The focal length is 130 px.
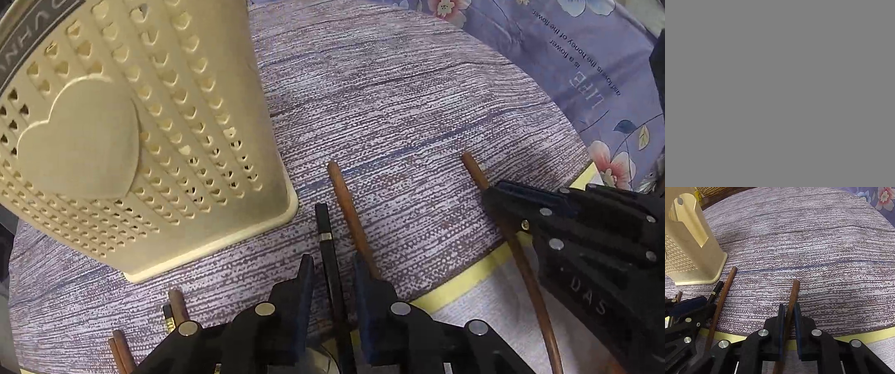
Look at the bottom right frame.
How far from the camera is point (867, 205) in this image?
21.0 centimetres

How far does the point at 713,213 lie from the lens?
379 millimetres

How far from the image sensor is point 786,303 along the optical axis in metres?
0.14

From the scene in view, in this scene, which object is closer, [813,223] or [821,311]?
[821,311]

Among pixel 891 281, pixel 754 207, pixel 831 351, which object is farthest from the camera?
pixel 754 207

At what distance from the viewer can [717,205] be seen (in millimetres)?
431

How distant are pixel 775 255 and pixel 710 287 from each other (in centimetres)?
11.1

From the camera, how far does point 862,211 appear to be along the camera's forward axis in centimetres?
20.2

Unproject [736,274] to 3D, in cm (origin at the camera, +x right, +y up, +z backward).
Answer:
(-6.1, 0.8, -17.8)

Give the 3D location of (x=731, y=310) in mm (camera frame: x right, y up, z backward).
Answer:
(-59, -36, -148)

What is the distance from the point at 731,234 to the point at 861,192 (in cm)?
76.6

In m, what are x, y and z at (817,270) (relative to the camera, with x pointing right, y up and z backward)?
(0.045, 0.012, -0.149)

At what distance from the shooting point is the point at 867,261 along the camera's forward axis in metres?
0.14

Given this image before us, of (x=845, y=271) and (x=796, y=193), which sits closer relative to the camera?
(x=845, y=271)

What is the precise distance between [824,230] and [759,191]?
354 millimetres

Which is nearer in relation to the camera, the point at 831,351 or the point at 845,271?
the point at 831,351

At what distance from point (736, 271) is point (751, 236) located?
7.9cm

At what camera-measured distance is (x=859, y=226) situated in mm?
175

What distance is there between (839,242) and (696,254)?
19.5 cm

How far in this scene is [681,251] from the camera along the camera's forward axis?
0.12m

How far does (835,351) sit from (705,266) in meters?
0.18

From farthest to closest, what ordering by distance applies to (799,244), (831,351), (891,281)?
(799,244)
(891,281)
(831,351)

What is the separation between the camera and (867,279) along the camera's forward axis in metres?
0.12
